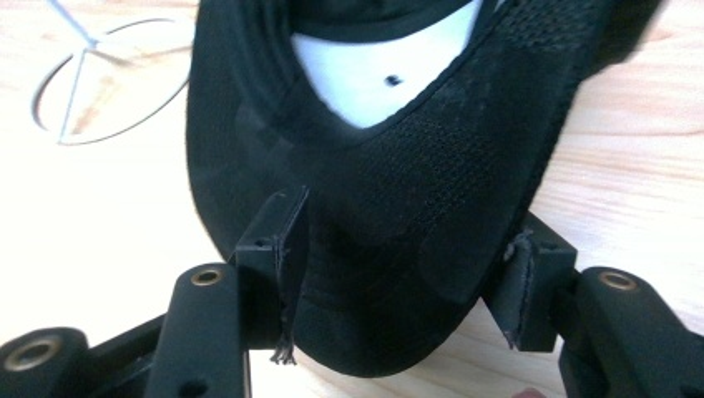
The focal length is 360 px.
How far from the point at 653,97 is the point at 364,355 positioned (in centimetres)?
18.6

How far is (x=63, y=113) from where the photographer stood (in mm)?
242

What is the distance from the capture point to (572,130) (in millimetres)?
174

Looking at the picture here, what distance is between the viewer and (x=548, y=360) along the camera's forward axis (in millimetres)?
130

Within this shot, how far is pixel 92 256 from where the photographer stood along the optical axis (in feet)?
0.622

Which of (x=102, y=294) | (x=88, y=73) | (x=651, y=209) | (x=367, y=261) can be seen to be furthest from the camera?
(x=88, y=73)

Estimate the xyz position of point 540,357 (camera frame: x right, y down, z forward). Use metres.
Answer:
(0.069, 0.058, 0.131)

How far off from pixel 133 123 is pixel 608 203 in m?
0.271

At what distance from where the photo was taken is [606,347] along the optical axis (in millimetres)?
55

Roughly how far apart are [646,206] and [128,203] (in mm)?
255

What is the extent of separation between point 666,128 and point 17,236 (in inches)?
13.58

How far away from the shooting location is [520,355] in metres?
0.132

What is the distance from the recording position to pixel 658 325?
55mm

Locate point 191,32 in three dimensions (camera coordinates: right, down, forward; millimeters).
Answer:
(-125, -130, 280)

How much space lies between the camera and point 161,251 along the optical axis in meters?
0.183

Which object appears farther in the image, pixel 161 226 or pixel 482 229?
pixel 161 226

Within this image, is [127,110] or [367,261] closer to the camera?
[367,261]

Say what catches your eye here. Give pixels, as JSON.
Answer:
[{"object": "brim", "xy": [415, 181]}]
